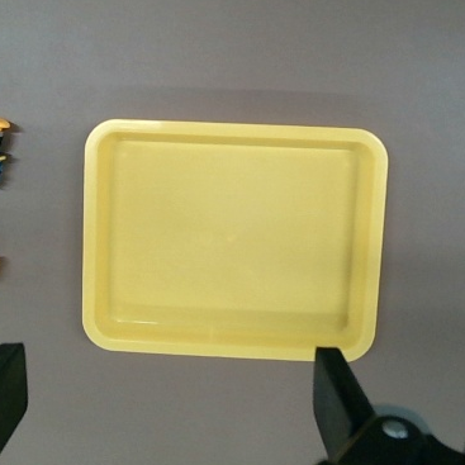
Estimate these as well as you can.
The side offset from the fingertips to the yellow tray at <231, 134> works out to 4 cm right.
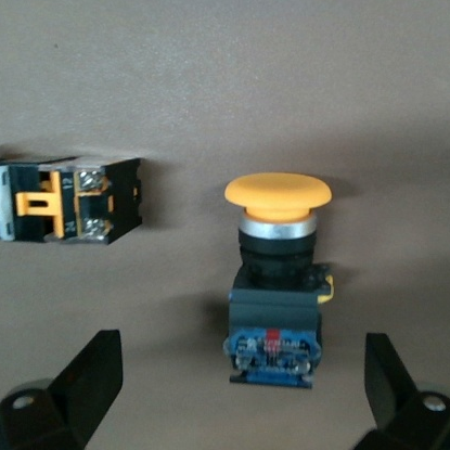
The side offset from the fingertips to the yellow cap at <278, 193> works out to 1 cm right.
